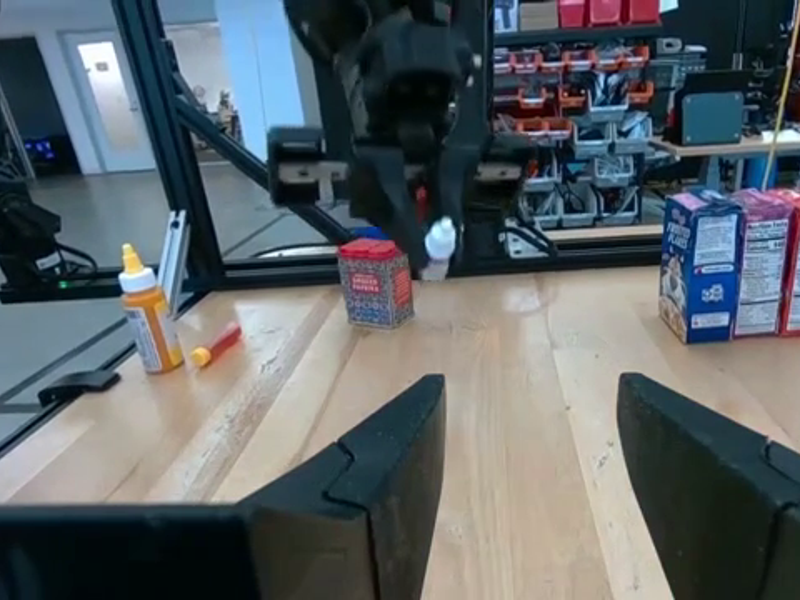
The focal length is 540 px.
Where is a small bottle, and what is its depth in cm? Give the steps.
Pixel: (144, 294)
Edges: (126, 243), (165, 371)
Apparent size = √((165 − 126)² + (371 − 243)²) = 134 px
Physical size ≈ 12.0 cm
Distance = focal length × physical size / apparent size = 540 × 12.0 / 134 = 48.4 cm
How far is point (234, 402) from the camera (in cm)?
44.5
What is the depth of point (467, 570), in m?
0.278
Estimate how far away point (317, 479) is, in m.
0.064
